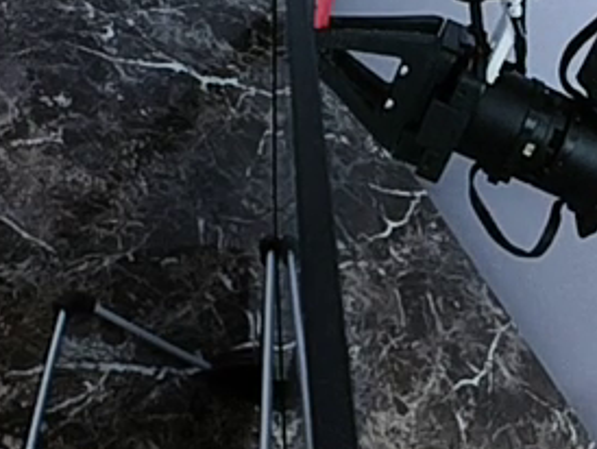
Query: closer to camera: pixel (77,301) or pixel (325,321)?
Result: pixel (325,321)
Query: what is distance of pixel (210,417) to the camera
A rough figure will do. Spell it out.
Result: forty-two centimetres
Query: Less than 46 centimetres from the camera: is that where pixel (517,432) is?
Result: no
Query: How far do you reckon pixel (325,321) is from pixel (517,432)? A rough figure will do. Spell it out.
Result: sixty-one centimetres
